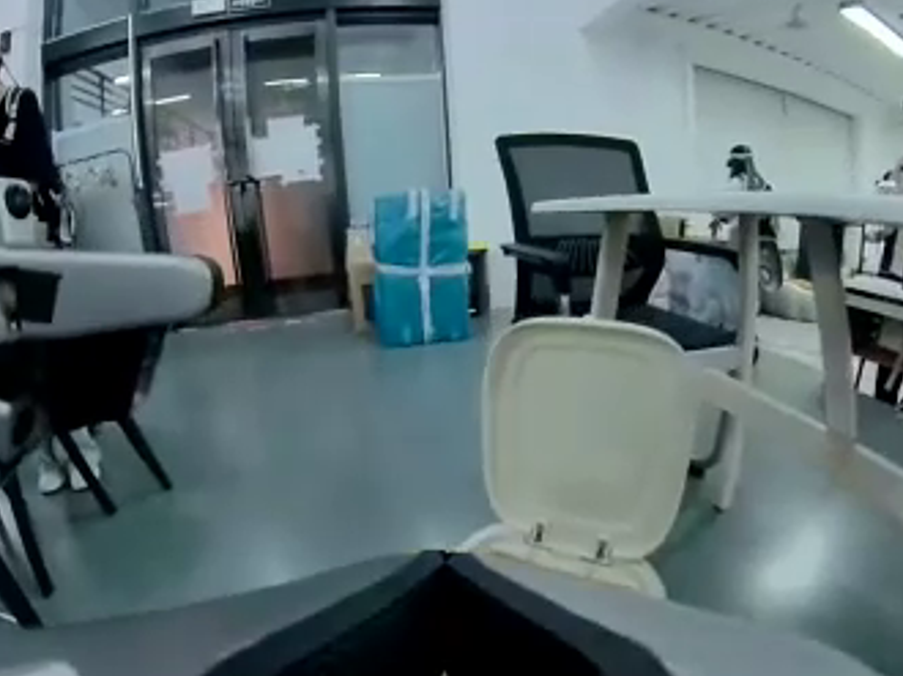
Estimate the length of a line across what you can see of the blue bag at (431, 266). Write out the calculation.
Physical size ≈ 53.5 cm
Endpoints: (376, 269), (469, 265)
Apparent size = √((469 - 376)² + (269 - 265)²) = 93 px
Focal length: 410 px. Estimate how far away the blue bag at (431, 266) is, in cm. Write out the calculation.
Depth = focal length × physical size / apparent size = 410 × 53.5 / 93 = 235.9 cm
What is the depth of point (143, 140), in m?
2.778
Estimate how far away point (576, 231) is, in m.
1.142
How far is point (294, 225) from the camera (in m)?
3.292
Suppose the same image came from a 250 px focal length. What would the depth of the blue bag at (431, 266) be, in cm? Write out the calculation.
Depth = focal length × physical size / apparent size = 250 × 53.5 / 93 = 143.8 cm
